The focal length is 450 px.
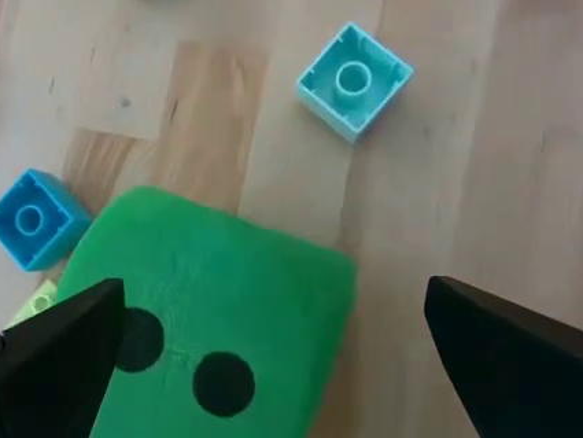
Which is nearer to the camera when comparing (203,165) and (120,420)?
(120,420)

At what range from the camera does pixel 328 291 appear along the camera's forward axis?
0.388ft

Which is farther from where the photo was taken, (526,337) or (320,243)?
(320,243)

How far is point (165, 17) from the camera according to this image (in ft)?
0.659

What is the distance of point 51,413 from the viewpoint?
0.069 metres

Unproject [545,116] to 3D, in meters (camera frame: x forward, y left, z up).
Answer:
(0.189, -0.100, 0.041)

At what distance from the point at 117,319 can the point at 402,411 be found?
13.3 centimetres

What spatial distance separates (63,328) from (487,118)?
0.581ft

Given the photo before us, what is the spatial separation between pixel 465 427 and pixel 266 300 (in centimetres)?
11.9

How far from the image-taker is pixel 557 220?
0.186 metres

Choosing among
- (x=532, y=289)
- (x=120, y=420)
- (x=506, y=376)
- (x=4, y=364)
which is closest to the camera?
(x=4, y=364)

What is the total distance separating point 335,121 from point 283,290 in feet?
0.281

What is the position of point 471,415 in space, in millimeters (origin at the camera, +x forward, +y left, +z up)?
(95, -36, -40)

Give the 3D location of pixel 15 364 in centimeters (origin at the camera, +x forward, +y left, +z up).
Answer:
(6.0, 4.0, -2.1)

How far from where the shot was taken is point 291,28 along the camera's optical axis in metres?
0.197

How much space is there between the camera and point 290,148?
194mm

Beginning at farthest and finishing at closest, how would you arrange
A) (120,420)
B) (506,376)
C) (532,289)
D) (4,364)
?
(532,289) > (120,420) > (506,376) > (4,364)

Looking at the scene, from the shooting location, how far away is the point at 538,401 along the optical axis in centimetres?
7.7

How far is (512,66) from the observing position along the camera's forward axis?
0.191 m

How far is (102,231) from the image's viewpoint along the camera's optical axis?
0.121 m

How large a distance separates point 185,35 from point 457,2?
118mm

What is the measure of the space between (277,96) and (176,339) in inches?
4.76

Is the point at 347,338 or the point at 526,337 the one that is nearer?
the point at 526,337
